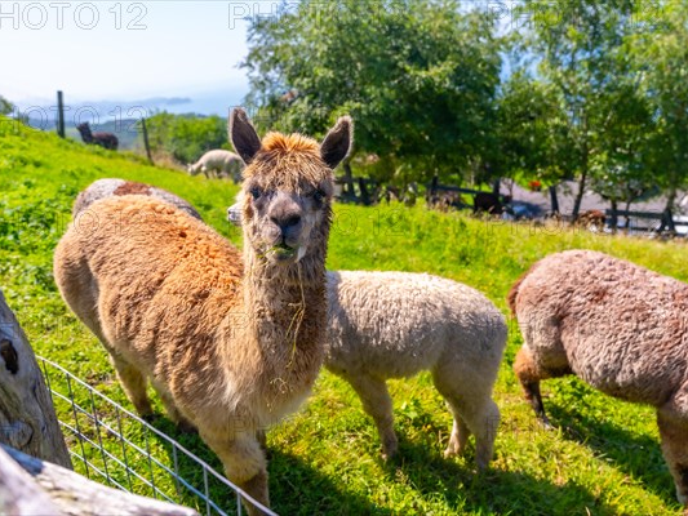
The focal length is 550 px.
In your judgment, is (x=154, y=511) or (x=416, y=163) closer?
(x=154, y=511)

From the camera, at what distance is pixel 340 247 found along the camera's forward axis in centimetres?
800

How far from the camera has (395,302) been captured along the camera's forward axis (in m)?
4.10

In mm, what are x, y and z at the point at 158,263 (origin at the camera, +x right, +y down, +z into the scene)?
(-1223, 38, 3625)

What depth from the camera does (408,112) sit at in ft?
63.6

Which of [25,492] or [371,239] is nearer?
[25,492]

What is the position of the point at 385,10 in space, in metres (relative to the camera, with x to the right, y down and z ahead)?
(1.49, -8.88, 19.61)

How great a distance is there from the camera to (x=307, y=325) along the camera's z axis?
2.84 meters

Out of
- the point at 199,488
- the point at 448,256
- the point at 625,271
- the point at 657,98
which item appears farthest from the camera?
the point at 657,98

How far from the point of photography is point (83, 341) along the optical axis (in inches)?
206

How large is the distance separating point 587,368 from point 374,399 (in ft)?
5.80

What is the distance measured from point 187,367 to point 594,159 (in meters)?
21.2

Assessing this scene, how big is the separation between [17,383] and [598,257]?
4.45 m

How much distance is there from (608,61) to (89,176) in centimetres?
1862

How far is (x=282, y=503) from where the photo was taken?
3648 mm

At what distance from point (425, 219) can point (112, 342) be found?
19.8 ft

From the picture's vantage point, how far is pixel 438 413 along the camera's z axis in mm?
4719

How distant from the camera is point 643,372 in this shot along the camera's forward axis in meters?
4.08

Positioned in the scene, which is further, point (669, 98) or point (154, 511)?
point (669, 98)

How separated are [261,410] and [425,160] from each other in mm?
18876

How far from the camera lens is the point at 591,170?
20.9 metres

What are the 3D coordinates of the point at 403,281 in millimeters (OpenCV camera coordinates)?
(470, 189, 4312)

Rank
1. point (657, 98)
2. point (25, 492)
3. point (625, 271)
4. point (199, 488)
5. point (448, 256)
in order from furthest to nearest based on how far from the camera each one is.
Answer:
point (657, 98), point (448, 256), point (625, 271), point (199, 488), point (25, 492)
